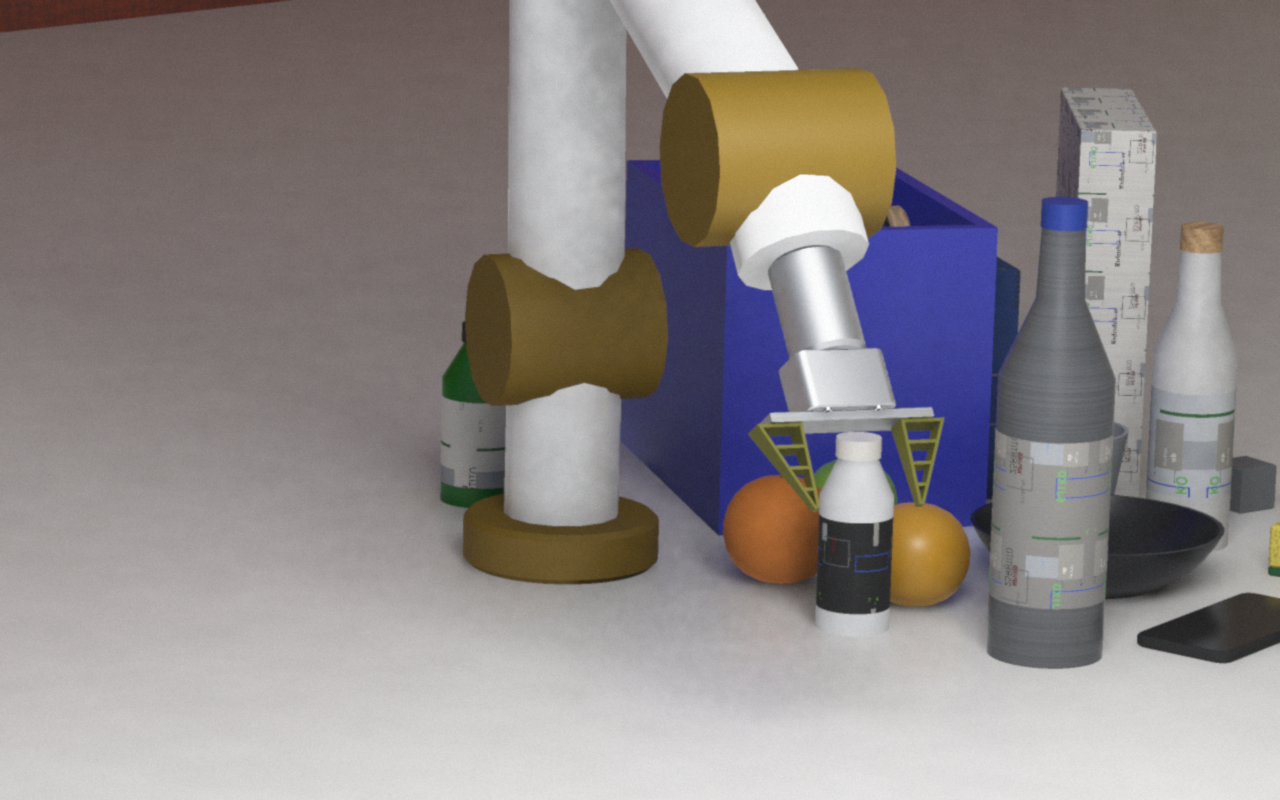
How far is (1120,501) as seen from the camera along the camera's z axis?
3352mm

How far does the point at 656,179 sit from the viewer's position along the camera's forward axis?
354.4 centimetres

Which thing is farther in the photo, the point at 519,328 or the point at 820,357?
the point at 519,328

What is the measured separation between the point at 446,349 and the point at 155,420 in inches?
14.24

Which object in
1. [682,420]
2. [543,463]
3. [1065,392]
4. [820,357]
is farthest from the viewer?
[682,420]

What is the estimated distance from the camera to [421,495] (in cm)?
348.1

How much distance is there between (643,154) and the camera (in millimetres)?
4952

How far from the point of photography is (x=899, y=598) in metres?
3.19

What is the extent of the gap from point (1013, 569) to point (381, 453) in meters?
0.70

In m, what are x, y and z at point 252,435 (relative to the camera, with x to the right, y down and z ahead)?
(-0.299, 0.027, 3.655)

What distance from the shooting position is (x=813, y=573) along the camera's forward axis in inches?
127.94

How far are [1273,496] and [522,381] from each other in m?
0.62

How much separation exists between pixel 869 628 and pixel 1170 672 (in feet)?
0.67

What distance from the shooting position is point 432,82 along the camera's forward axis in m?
5.39

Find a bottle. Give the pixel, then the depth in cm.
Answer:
(1052, 466), 303.9 cm

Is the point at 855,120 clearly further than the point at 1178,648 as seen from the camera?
No

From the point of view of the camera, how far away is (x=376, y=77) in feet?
17.76

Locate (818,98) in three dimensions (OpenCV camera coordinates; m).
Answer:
(0.106, -0.180, 2.823)
